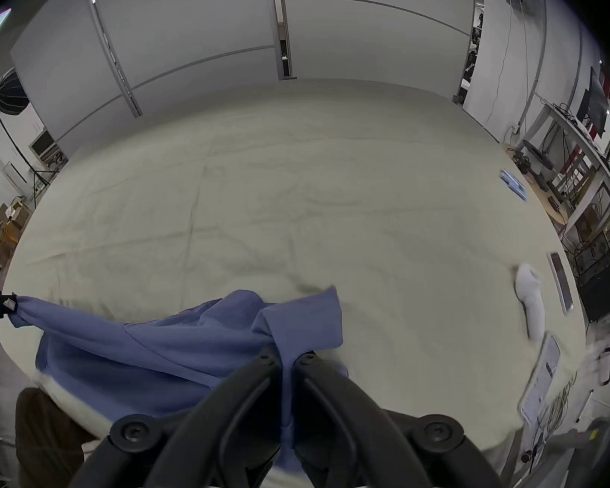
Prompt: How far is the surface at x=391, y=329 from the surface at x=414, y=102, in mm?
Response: Roughly 798 millimeters

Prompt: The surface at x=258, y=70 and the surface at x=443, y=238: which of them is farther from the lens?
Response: The surface at x=258, y=70

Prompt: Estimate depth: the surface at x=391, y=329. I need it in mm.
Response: Roughly 234 millimeters

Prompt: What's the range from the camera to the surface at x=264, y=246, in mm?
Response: Roughly 295 millimeters

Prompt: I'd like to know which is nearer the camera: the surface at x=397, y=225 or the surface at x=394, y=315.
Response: The surface at x=394, y=315

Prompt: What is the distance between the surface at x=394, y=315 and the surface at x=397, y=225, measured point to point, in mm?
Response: Roughly 139 millimeters

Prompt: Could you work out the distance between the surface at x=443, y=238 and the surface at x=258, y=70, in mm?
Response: Roughly 1287 millimeters

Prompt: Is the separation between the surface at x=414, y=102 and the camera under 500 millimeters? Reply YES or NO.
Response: NO

